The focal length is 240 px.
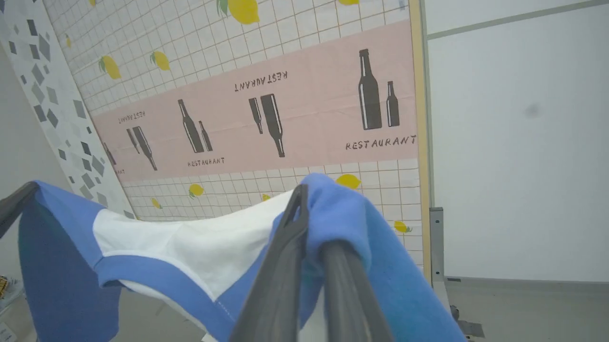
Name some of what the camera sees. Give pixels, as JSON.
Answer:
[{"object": "shirt", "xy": [204, 247]}]

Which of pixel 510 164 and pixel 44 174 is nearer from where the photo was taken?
pixel 510 164

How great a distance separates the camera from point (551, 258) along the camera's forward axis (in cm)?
71.9

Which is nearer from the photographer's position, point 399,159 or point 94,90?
point 399,159

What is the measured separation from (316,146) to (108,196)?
3.860 ft

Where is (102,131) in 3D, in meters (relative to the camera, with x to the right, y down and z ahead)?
(-0.882, -0.169, 1.001)

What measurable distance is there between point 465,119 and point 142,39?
104.0 cm

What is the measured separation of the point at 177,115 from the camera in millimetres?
811

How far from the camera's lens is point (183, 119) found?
0.808m

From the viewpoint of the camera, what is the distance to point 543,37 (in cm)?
55.5

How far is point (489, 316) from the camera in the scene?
0.762 metres

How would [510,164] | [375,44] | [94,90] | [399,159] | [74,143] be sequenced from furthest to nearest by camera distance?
[74,143] > [94,90] > [510,164] > [399,159] > [375,44]

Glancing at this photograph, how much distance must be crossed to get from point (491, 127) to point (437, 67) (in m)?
0.231

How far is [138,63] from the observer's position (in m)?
0.792

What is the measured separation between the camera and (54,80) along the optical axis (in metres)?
1.010

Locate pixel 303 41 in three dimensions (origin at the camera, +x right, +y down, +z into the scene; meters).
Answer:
(-0.003, -0.321, 0.583)

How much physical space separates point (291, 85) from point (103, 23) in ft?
2.447

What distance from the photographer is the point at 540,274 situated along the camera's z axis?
0.749m
